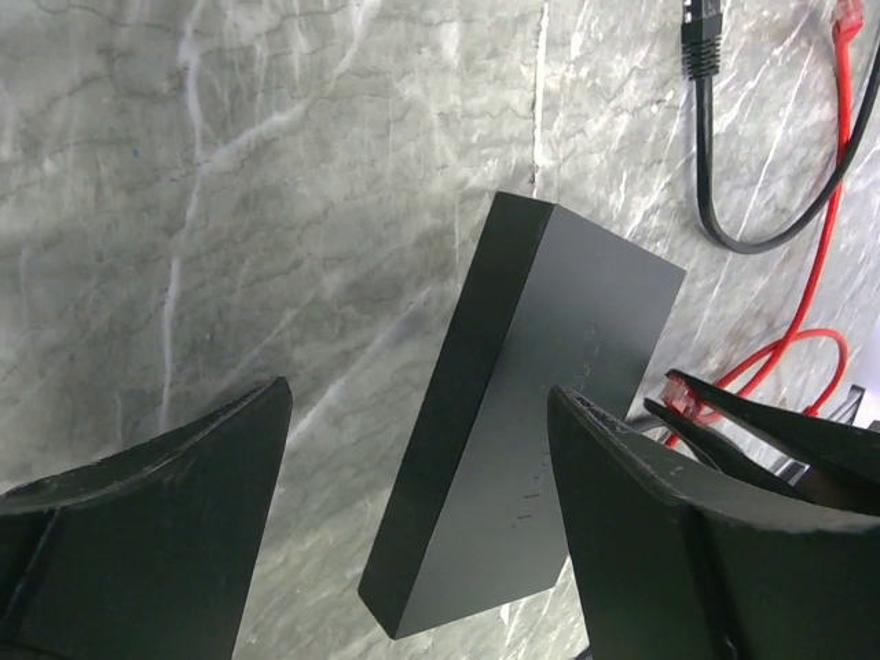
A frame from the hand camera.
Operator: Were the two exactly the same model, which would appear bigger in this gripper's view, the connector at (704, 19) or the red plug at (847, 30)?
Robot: The connector
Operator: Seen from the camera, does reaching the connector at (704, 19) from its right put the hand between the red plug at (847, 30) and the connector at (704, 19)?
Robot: Yes
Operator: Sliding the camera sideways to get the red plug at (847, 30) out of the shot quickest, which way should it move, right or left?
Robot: Left
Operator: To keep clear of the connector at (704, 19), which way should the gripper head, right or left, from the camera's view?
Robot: Left
